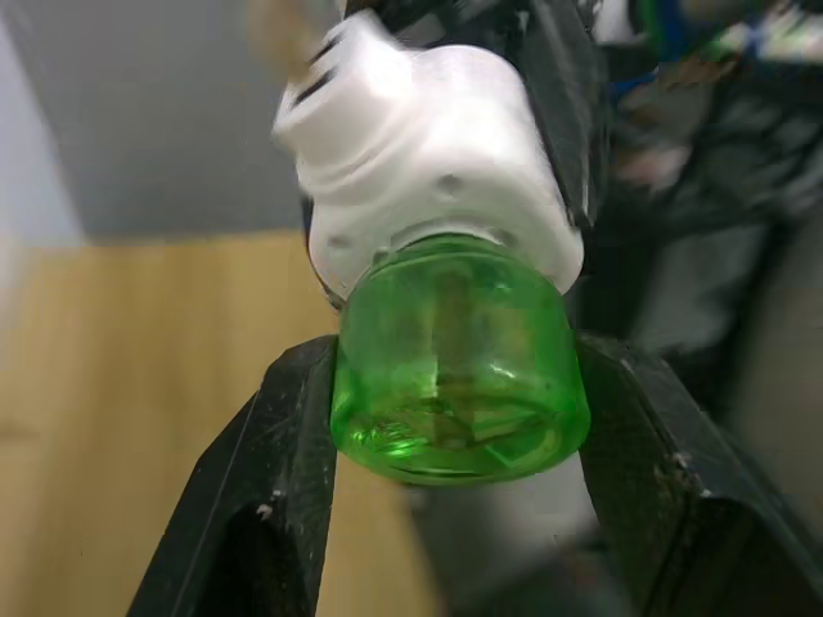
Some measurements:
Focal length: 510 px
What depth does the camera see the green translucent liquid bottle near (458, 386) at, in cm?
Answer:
7.1 cm
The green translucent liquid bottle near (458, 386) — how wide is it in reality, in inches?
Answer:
1.5 in
